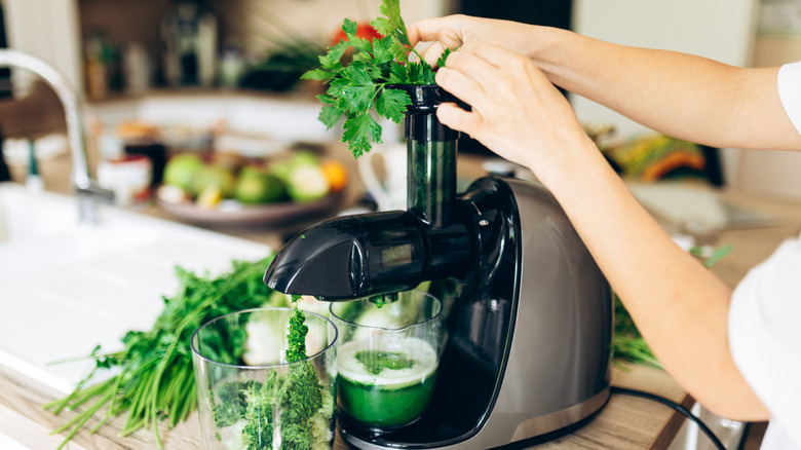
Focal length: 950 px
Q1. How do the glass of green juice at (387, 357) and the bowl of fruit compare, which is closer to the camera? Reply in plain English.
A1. Of the glass of green juice at (387, 357) and the bowl of fruit, the shallower in depth is the glass of green juice.

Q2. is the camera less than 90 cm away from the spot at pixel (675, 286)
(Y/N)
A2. Y

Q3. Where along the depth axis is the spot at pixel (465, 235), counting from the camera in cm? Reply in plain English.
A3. From where the picture was taken, the spot at pixel (465, 235) is about 86.8 cm away.

